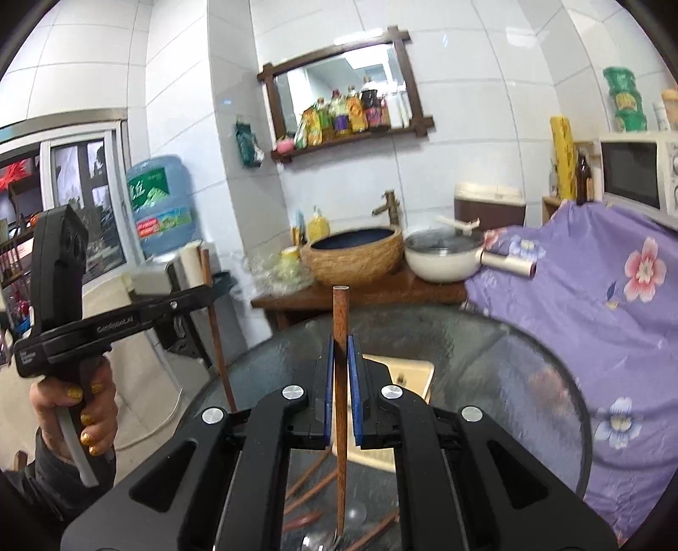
point (x=290, y=202) z-depth - 51.2 inches
point (x=257, y=246) observed depth - 42.3 inches
closer to viewer point (x=150, y=207) vs point (x=380, y=349) - point (x=380, y=349)
range point (x=196, y=200) to point (x=380, y=349) - 37.5 inches
point (x=316, y=292) range from camera - 37.1 inches
